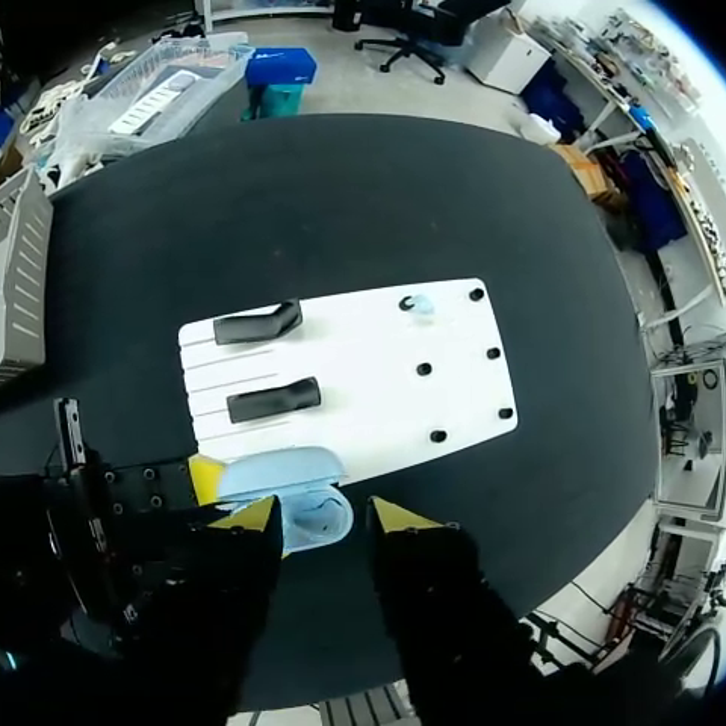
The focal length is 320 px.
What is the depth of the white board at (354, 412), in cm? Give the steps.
Real size ~ 15.9 cm
Endpoints: (335, 294), (365, 478)
Size in the image = sqrt((365 - 335)**2 + (478 - 294)**2) = 186 px
Distance from the camera = focal length * real size / size in the image = 320 * 15.9 / 186 = 27.4 cm
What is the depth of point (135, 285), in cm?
25.8
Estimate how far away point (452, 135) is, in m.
0.330
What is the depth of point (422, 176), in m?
0.311
